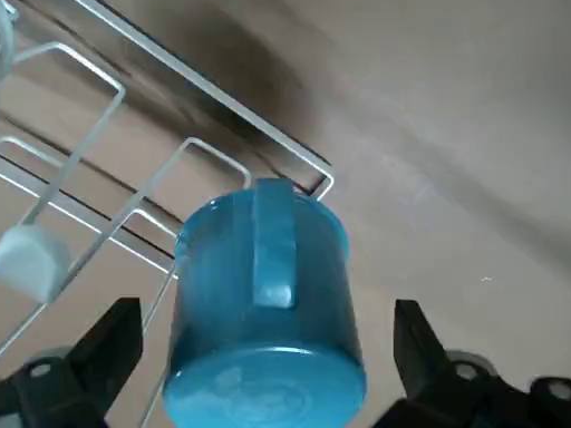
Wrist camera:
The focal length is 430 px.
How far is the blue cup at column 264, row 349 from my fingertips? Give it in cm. 3.5
